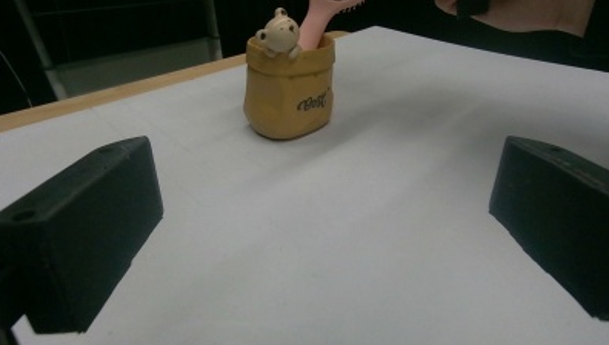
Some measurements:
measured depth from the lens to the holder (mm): 275
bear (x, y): [279, 33]
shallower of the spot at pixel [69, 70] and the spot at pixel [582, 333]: spot at pixel [582, 333]
